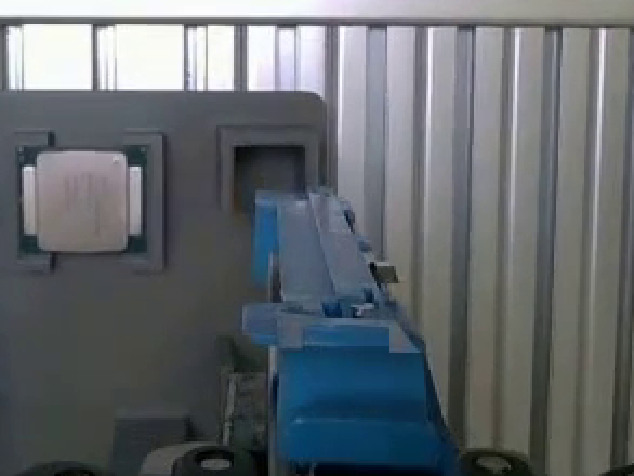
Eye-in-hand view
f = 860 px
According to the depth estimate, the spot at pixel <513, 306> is 40.9 centimeters from the camera.
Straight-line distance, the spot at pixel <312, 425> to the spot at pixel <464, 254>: 29.8 centimeters.
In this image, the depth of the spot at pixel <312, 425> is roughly 11.4 centimeters.
